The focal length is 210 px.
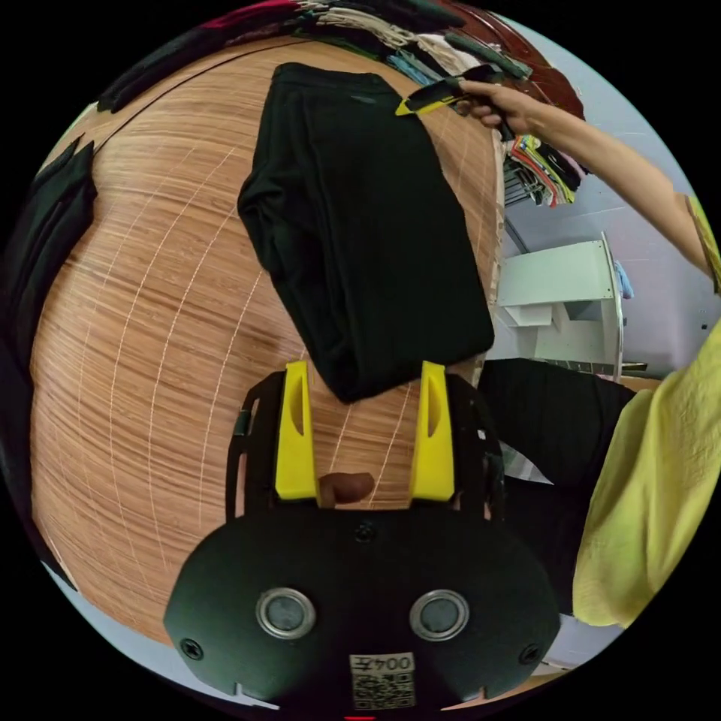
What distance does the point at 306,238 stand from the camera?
175 mm

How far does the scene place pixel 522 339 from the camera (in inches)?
58.57

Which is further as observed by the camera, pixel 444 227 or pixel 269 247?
pixel 444 227

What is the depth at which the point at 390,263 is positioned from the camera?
21.7 cm

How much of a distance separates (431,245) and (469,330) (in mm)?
125

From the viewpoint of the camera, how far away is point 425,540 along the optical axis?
43 millimetres

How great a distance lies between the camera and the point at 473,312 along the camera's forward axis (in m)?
0.28

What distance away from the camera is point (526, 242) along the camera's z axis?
1.28 meters

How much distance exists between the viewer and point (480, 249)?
0.31 meters

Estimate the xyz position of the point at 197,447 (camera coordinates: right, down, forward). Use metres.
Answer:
(-0.163, 0.080, 0.162)

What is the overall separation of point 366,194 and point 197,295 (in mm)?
212

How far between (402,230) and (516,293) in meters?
1.25

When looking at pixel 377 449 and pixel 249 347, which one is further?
pixel 377 449

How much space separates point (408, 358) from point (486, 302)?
0.17 meters

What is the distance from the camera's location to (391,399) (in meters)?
0.25

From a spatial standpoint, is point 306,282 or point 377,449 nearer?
point 306,282

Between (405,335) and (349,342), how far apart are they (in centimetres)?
6.7

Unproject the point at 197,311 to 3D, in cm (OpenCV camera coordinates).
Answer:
(-15.4, -5.2, 15.8)

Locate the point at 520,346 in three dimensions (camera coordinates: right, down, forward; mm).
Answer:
(1324, -168, 1480)

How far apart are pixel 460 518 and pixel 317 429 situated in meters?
0.18

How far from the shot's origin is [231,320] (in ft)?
0.57
